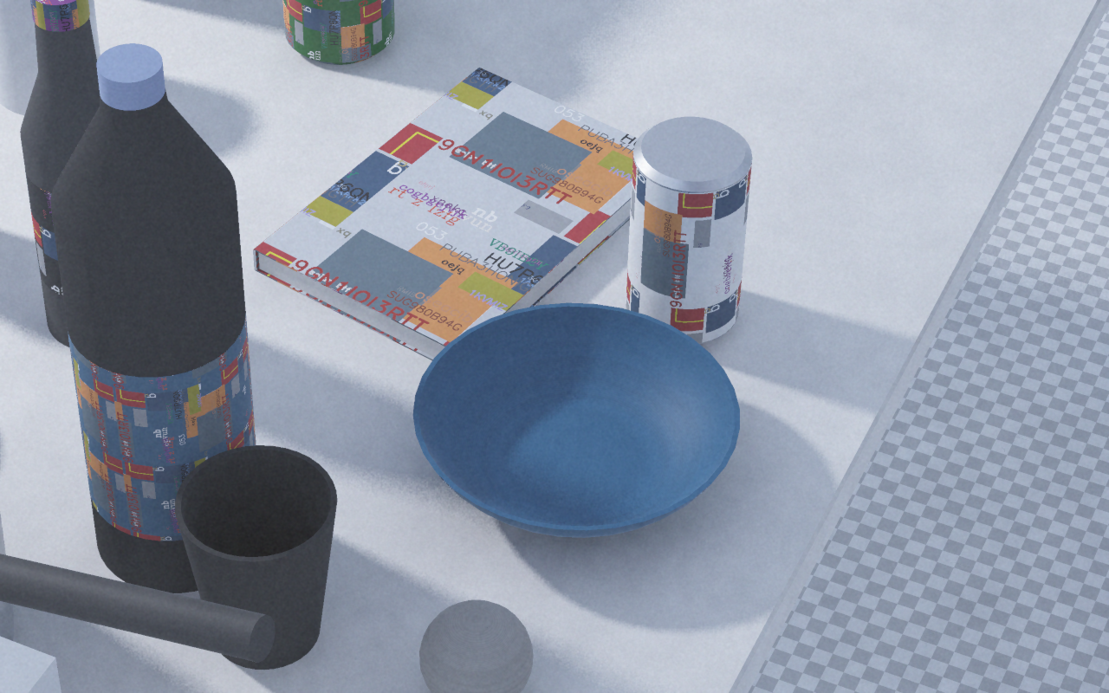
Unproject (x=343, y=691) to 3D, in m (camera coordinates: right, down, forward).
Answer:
(-0.107, 0.174, 1.377)

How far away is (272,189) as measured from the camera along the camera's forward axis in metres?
1.67

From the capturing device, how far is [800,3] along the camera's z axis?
1.82m

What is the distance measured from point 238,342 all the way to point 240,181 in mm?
348

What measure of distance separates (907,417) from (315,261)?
1072 millimetres

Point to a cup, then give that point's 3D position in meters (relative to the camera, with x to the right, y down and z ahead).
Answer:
(259, 522), at (-0.151, 0.090, 1.397)

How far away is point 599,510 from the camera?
4.816 feet

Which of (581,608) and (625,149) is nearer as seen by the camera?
(581,608)

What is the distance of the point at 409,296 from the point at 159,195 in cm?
33.0

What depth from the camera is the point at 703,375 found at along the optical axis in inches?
59.35

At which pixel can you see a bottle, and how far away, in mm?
[150, 314], 1291 mm

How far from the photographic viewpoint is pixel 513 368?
5.020 feet

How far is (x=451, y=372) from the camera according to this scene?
1.51 metres

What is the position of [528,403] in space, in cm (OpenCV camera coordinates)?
(-1.4, 3.2, 152.7)

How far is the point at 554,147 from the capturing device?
1.68m

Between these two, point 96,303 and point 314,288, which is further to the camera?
point 314,288

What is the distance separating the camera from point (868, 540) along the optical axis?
2434 millimetres

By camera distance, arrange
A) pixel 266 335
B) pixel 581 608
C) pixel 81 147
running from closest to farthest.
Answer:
pixel 81 147
pixel 581 608
pixel 266 335

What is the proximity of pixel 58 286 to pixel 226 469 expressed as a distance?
0.22 metres
